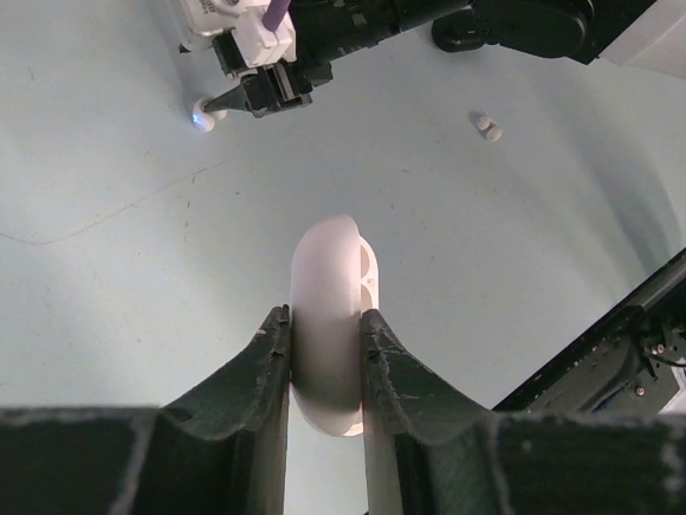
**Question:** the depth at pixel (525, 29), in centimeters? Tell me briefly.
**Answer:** Along the camera's viewing axis, pixel (525, 29) is 25 cm out.

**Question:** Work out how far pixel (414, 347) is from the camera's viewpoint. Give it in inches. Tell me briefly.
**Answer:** Pixel (414, 347) sits 18 in from the camera.

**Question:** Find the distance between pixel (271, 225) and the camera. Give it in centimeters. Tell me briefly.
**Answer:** Seen from the camera, pixel (271, 225) lies at a depth of 41 cm.

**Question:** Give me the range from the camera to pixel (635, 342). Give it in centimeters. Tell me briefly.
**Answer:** From the lens, pixel (635, 342) is about 59 cm away.

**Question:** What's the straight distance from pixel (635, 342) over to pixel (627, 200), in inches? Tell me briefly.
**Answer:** Pixel (635, 342) and pixel (627, 200) sit about 7 in from each other.

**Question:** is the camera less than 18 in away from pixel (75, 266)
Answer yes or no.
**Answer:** Yes

